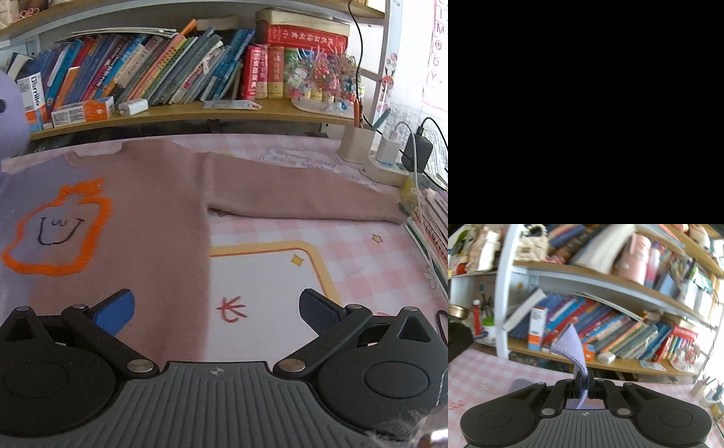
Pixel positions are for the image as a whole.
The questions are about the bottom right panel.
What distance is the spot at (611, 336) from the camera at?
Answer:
47.6 cm
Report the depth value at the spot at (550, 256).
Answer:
33.7 cm
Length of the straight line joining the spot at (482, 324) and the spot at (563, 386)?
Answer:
51.6 cm
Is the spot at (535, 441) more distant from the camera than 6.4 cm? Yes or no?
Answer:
No
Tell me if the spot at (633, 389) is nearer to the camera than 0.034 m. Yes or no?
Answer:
No
